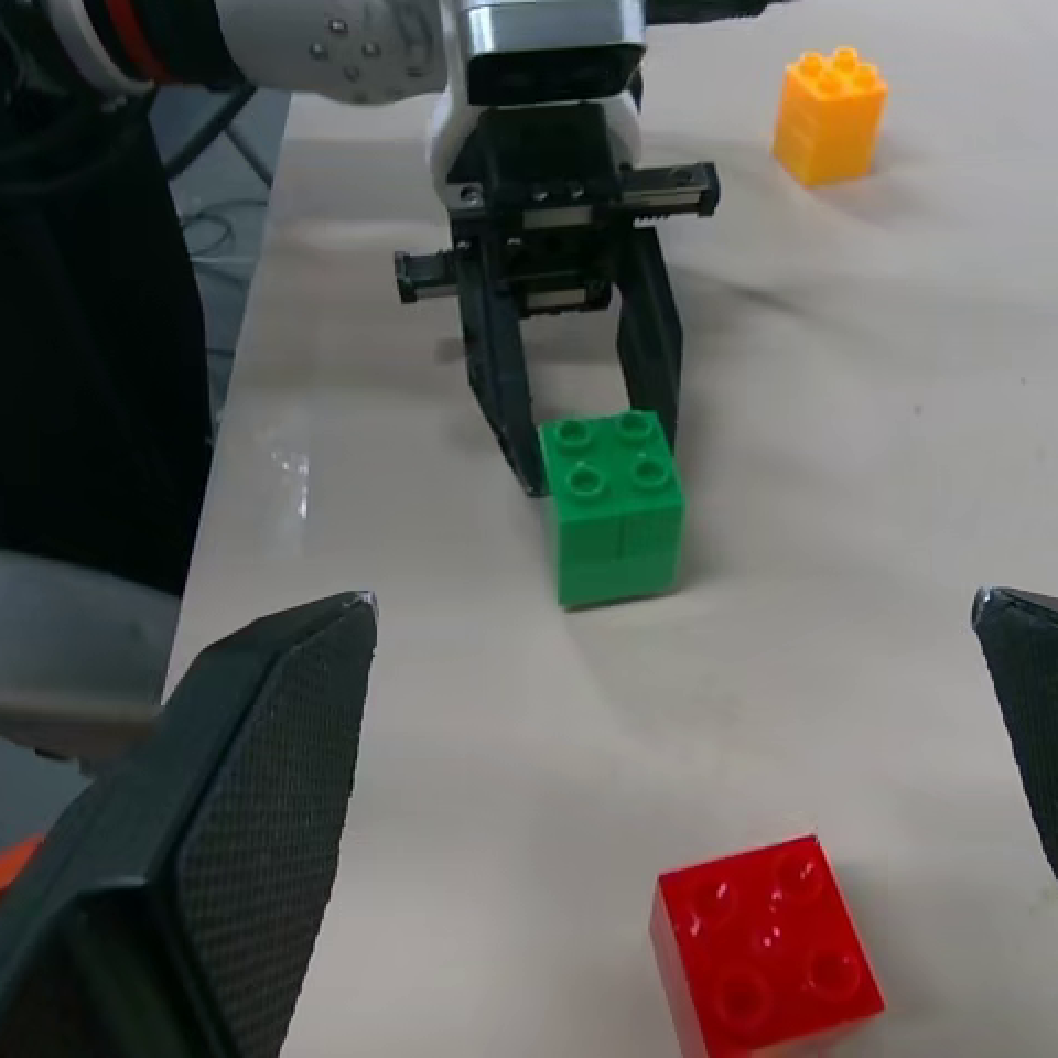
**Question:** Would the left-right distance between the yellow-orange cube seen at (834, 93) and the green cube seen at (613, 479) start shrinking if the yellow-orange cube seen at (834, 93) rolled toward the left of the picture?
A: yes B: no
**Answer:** A

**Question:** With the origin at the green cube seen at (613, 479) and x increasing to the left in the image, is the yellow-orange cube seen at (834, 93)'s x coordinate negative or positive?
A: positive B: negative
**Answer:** B

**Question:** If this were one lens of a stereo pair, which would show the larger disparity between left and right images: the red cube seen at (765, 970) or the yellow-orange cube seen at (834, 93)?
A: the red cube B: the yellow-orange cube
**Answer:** A

